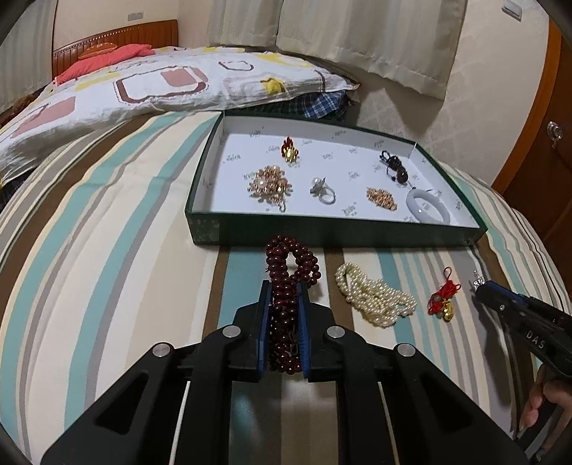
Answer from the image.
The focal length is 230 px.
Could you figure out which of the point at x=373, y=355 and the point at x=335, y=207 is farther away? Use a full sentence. Of the two, the point at x=373, y=355 and the point at x=335, y=207, the farther is the point at x=335, y=207.
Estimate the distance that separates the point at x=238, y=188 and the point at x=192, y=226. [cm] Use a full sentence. The straight-line distance between the point at x=238, y=188 and the point at x=192, y=226 is 8.1 cm.
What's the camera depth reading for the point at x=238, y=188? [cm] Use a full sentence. The point at x=238, y=188 sits 21.7 cm from the camera.
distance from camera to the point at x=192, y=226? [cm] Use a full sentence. From where the picture was taken, the point at x=192, y=226 is about 14.9 cm away.
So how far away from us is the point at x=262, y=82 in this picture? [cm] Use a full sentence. The distance from the camera to the point at x=262, y=82 comes out to 58.5 cm.
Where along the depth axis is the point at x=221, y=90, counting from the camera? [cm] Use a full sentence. The image puts the point at x=221, y=90 at a depth of 50.9 cm.
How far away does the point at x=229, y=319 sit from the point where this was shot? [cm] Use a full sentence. The camera is separated from the point at x=229, y=319 by 13.2 cm.
